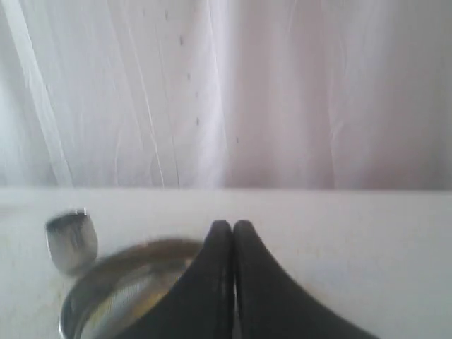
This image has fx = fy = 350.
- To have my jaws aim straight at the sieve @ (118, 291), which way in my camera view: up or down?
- down
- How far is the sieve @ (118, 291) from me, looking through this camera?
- 18.1 in
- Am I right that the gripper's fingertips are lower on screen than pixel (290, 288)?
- no
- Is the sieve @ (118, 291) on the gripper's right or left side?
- left
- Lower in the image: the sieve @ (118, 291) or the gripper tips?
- the sieve @ (118, 291)
